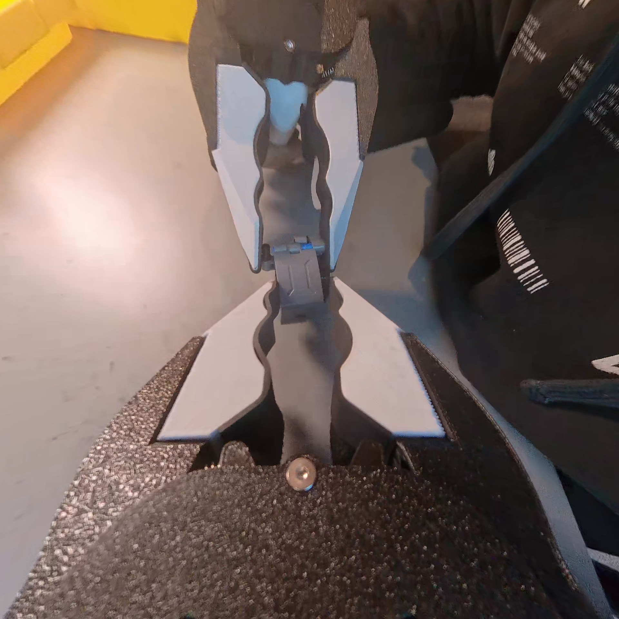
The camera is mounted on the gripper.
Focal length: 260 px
Which one is less deep in the scene, the point at (42,151) or the point at (615,529)? Answer: point at (615,529)
Camera distance of the point at (246,16) in centimetres? Just the number. Answer: 12.6
Depth of the point at (280,108) from the viewer in centimetres? Just the number. Answer: 16.1
Looking at this photo, what's the depth of the point at (24,488) in centimetres? Just the number. Answer: 12.8
Can you tell how far the point at (92,265) is from the camera in centimetres? Just the number. Answer: 18.4
